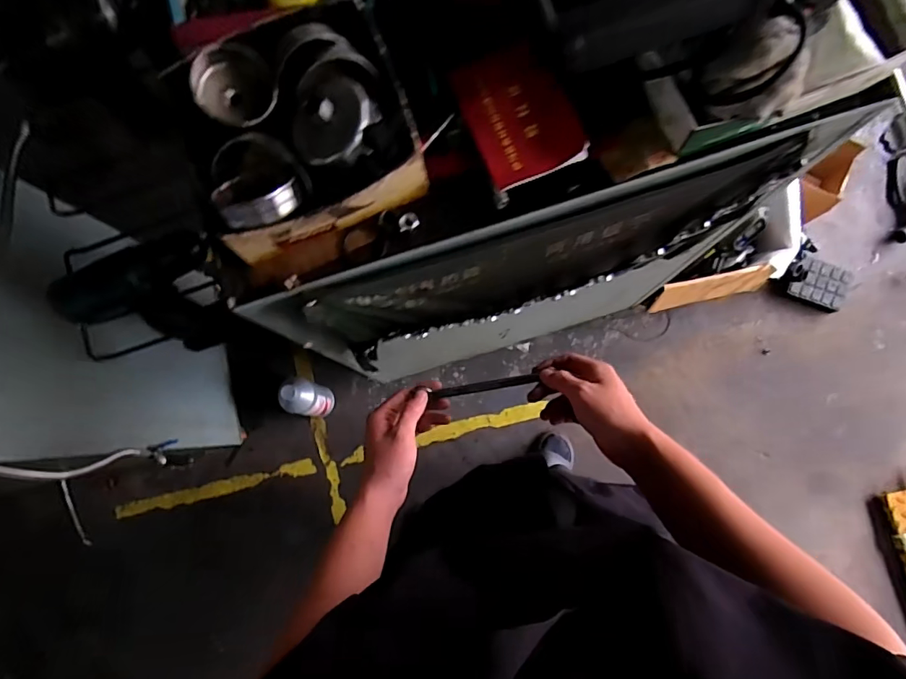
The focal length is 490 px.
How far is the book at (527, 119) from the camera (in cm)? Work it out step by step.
Endpoints: (492, 53), (546, 176)
Physical span ≈ 13.7 cm
Span in the image = √((546 - 492)² + (176 - 53)²) = 134 px
Depth = focal length × physical span / span in the image = 490 × 13.7 / 134 = 50.1 cm
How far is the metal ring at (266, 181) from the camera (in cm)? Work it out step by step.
Endpoints: (254, 132), (254, 230)
Physical span ≈ 8.8 cm
Span in the image = 230 - 132 = 98 px
Depth = focal length × physical span / span in the image = 490 × 8.8 / 98 = 44.0 cm
